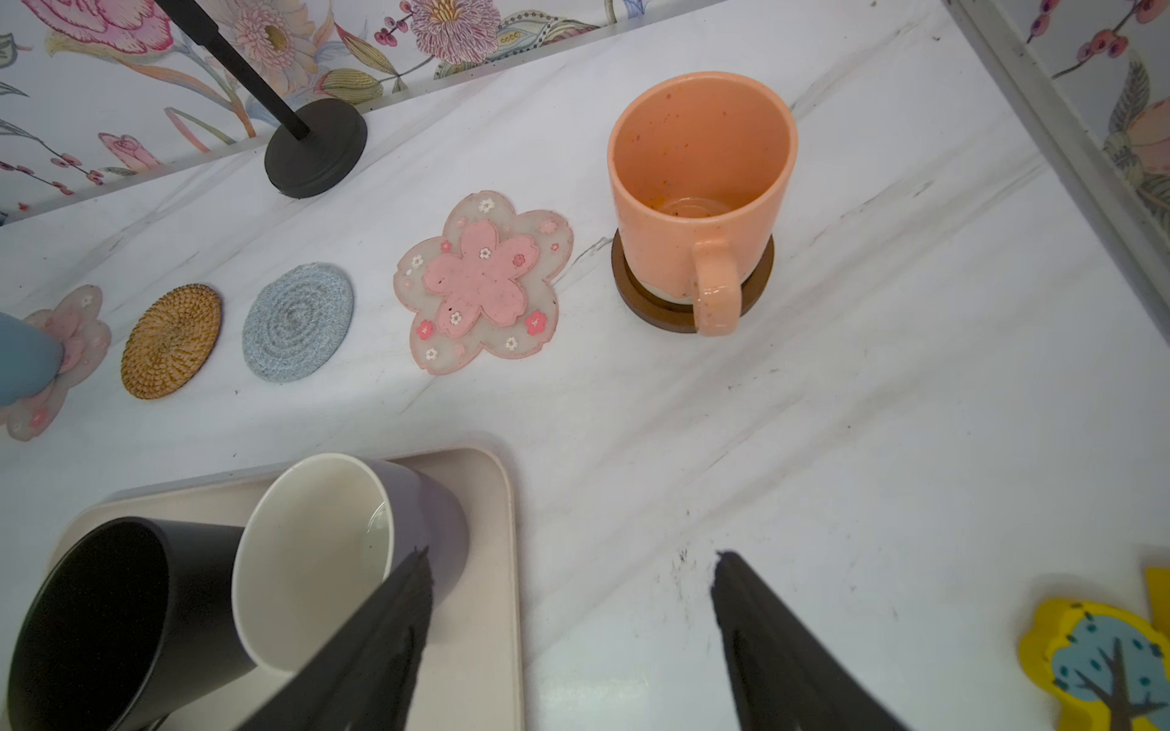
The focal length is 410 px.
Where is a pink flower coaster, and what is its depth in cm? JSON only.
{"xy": [473, 278], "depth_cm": 33.1}
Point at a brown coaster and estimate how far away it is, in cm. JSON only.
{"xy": [177, 331], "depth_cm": 38.5}
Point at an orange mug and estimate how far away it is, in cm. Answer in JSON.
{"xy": [704, 138], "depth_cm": 24.3}
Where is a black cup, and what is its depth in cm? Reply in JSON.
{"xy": [128, 643], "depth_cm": 22.1}
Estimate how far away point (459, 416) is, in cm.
29.4
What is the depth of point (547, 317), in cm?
30.3
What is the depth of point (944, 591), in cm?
20.1
